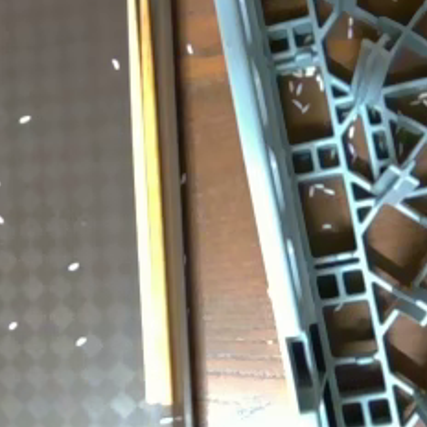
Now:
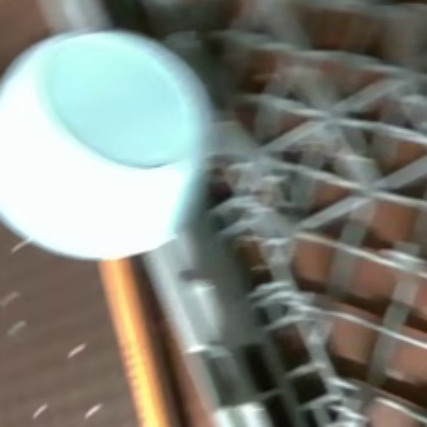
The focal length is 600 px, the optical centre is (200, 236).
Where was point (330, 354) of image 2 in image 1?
[387, 345]
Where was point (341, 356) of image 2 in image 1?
[399, 350]
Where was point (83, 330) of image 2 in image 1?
[88, 244]
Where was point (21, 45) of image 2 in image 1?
out of view
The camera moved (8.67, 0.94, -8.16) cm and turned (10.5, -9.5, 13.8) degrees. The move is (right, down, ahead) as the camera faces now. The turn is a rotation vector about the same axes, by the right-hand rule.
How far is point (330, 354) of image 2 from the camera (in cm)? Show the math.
In image 1: (387, 345)
Lens distortion: small
With the camera's turn undone = (387, 345) rotated by (-10.5, 9.5, -13.8) degrees = (553, 408)
Shift in x = 553 - 330 = 223 px
Pixels from centre = 553 - 200 = 353 px
Depth = (focal length * move right - pixels from centre * move ahead) / shift = (600 * 8.67 - 353 * (-8.16)) / 223 = (5202 - (-2880.48)) / 223 = 8082.48 / 223 = 36.2 cm
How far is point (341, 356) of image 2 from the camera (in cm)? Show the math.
In image 1: (399, 350)
Lens distortion: small
With the camera's turn undone = (399, 350) rotated by (-10.5, 9.5, -13.8) degrees = (569, 411)
Shift in x = 569 - 341 = 228 px
Pixels from centre = 569 - 200 = 369 px
Depth = (focal length * move right - pixels from centre * move ahead) / shift = (600 * 8.67 - 369 * (-8.16)) / 228 = (5202 - (-3011.04)) / 228 = 8213.04 / 228 = 36.0 cm
